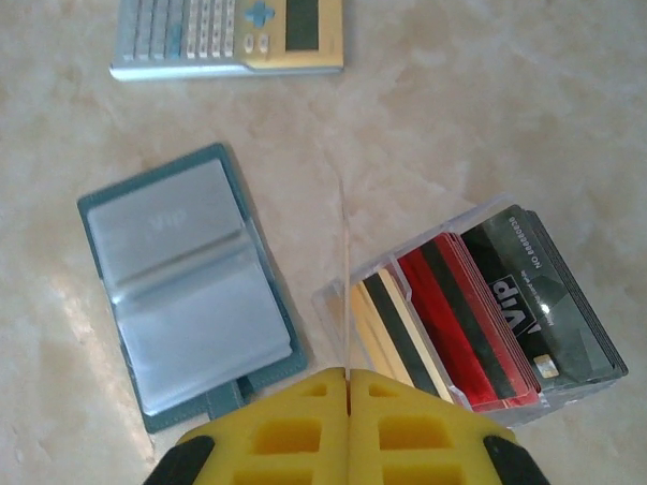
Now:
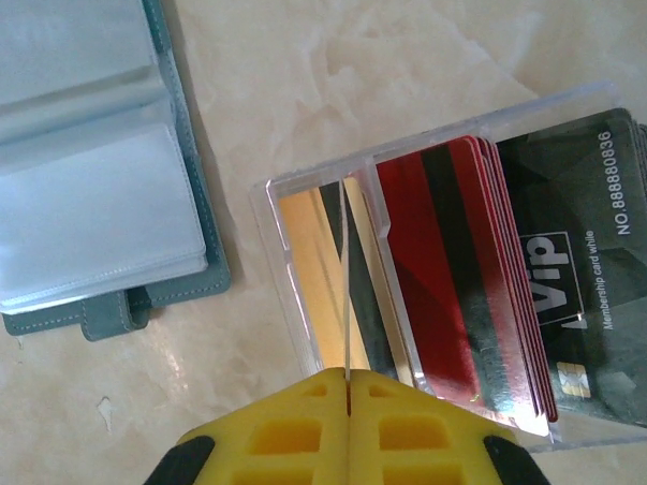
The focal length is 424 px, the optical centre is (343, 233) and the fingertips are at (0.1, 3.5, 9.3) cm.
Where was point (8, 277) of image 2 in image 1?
[151, 385]
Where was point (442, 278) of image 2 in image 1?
[450, 320]
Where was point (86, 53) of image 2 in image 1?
[199, 227]
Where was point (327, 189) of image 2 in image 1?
[368, 280]
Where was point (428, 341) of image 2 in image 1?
[452, 364]
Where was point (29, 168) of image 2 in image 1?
[163, 307]
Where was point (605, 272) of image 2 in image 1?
[538, 291]
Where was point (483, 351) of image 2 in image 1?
[486, 360]
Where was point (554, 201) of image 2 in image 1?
[499, 259]
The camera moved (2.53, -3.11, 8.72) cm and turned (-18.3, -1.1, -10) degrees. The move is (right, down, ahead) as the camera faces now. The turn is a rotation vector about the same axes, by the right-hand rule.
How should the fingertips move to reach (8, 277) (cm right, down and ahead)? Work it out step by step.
Match in image 1: (151, 385)
Lens distortion: small
Corrected for the turn = (151, 385) rotated by (18.3, 1.1, 10) degrees = (159, 211)
Parallax in x = 159 - 8 = 151 px
Pixels from centre = 159 - 343 = -184 px
Depth = (focal length × move right - pixels from centre × move ahead) / parallax = (424 × 2.53 - (-184) × 8.72) / 151 = (1072.72 - (-1604.48)) / 151 = 2677.2 / 151 = 17.7 cm
Right of the camera ≈ -14.2 cm
Down from the camera ≈ 1.9 cm
From the fingertips = (right, down, depth) - fingertips = (-14.2, 1.9, 17.7) - (0.1, 3.5, 9.3) = (-14.3, -1.6, 8.4) cm
Would closing now pinch that exact spot? no
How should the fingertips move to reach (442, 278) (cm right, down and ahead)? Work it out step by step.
Match in image 1: (450, 320)
Lens distortion: small
Corrected for the turn = (450, 320) rotated by (18.3, 1.1, 10) degrees = (452, 202)
Parallax in y = 202 - 278 = -76 px
Pixels from centre = 202 - 233 = -31 px
Depth = (focal length × move down - pixels from centre × move ahead) / parallax = (424 × (-3.11) - (-31) × 8.72) / (-76) = (-1318.64 - (-270.32)) / (-76) = -1048.32 / (-76) = 13.8 cm
Right of the camera = (x - centre x) × depth / focal length = (442 - 343) × 13.8 / 424 = 3.2 cm
Down from the camera = (y - centre y) × depth / focal length = (278 - 233) × 13.8 / 424 = 1.5 cm
From the fingertips = (right, down, depth) - fingertips = (3.2, 1.5, 13.8) - (0.1, 3.5, 9.3) = (3.1, -2.0, 4.5) cm
Would closing now pinch that exact spot? no
